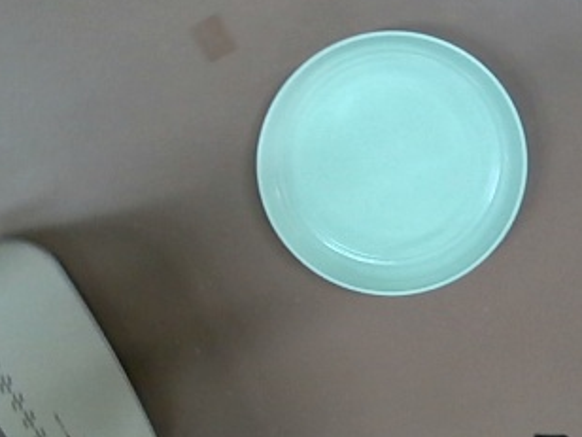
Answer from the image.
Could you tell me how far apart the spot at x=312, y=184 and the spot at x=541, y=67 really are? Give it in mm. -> 193 millimetres.
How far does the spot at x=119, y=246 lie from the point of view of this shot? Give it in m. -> 0.596 metres.
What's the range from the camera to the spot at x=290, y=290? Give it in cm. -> 59.4 centimetres.
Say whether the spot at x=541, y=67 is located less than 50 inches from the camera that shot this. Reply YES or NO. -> YES.
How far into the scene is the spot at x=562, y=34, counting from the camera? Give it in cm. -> 51.9 centimetres.
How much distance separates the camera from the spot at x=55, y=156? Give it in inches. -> 22.8 inches.
